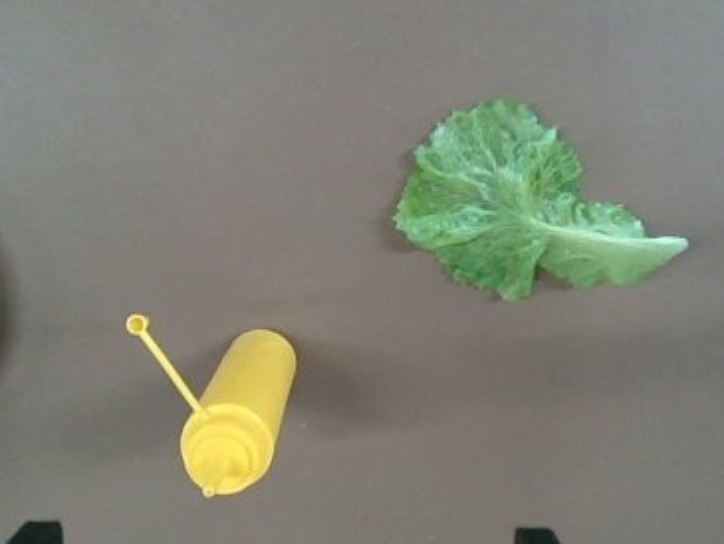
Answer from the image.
Q: What's the range from the camera to pixel (302, 124)?
A: It's 492 millimetres away.
Q: Pixel (494, 408) is how far from the camera?
A: The depth is 531 millimetres.
Q: Check which of pixel (143, 513) and pixel (266, 360) is farther from the camera.
A: It would be pixel (143, 513).
Q: What's the as-the-crow-flies distance from pixel (296, 40) to pixel (20, 439)?
A: They're about 339 millimetres apart.
Q: What's the distance to pixel (278, 523) from the camera position?
A: Roughly 552 millimetres from the viewpoint.
